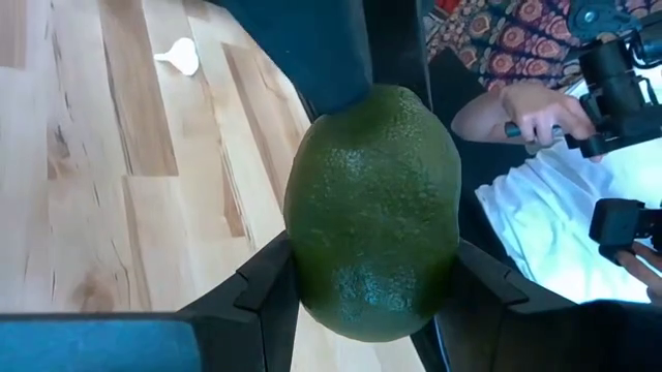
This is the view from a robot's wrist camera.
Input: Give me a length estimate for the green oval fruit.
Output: Judging from the image, the green oval fruit is about 65 millimeters long.
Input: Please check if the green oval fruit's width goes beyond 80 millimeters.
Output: no
